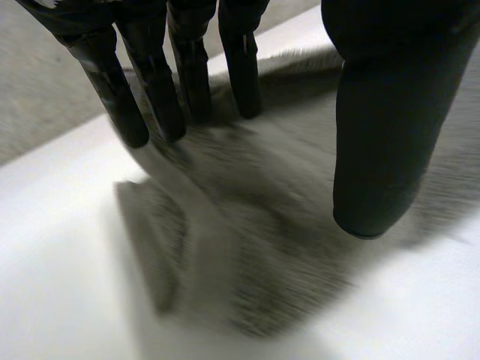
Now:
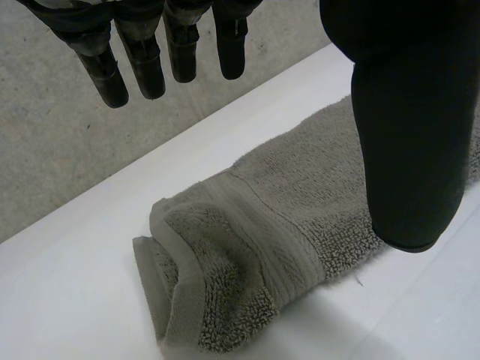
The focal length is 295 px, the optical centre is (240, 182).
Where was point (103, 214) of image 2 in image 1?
[76, 163]
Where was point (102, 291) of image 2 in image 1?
[73, 249]
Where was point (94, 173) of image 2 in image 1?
[66, 118]
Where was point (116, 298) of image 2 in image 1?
[91, 259]
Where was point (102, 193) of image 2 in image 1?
[75, 141]
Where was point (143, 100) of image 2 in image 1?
hidden
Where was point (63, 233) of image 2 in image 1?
[25, 183]
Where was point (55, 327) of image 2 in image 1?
[8, 293]
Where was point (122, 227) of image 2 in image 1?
[99, 177]
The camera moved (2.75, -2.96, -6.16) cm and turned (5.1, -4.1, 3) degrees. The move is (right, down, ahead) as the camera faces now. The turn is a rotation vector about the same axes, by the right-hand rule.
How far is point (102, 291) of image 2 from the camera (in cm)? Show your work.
Same point in image 1: (73, 249)
Lens distortion: small
Without the rotation = (73, 249) rotated by (-5.1, 4.1, -3) degrees = (100, 282)
Parallax in y = 282 - 291 = -9 px, too small to triangulate
Depth ≈ 29.9 cm
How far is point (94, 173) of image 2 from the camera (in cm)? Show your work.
Same point in image 1: (66, 118)
Lens distortion: small
Without the rotation = (66, 118) rotated by (-5.1, 4.1, -3) degrees = (93, 155)
Parallax in y = 155 - 173 = -18 px
Pixels from centre = 155 - 182 = -27 px
Depth = (focal length * move down - pixels from centre * move ahead) / parallax = (295 * (-2.96) - (-27) * (-6.16)) / (-18) = (-873.2 - 166.32) / (-18) = -1039.52 / (-18) = 57.8 cm
